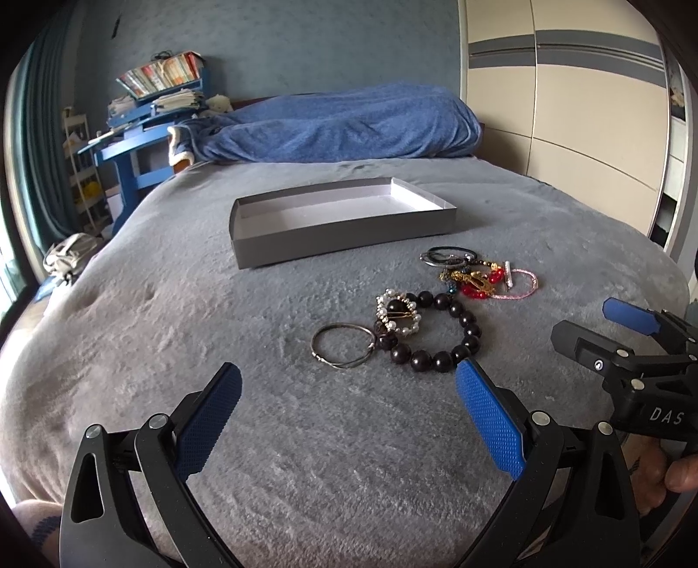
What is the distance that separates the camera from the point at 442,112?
950mm

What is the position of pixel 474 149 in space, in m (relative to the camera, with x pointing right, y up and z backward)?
(0.577, 0.643, -1.023)

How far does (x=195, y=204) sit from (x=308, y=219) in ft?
1.094

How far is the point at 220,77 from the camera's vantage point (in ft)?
4.136

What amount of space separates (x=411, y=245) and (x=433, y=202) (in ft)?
0.384

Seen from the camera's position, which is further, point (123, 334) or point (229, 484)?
point (123, 334)

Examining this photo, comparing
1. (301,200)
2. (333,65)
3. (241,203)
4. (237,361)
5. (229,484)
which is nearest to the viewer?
(229,484)

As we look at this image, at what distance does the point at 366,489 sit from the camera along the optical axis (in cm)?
10.4

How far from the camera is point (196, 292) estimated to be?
25.3 centimetres

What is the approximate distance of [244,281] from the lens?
0.270 m

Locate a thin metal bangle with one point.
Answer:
(343, 339)

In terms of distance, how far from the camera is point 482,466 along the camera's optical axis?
10.6 cm

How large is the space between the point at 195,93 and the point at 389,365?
1512 millimetres

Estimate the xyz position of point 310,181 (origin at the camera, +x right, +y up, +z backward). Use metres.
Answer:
(-0.095, 0.267, -0.627)

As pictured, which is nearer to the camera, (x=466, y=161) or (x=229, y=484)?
(x=229, y=484)

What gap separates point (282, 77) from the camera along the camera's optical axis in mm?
1384

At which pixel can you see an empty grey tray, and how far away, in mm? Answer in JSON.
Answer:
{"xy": [349, 234], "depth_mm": 303}

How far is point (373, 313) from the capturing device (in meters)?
0.224

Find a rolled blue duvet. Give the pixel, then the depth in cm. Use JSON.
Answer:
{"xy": [340, 127], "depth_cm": 98.3}

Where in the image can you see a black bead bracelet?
(440, 341)

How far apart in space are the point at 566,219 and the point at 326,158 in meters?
0.889

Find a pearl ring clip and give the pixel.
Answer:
[398,313]
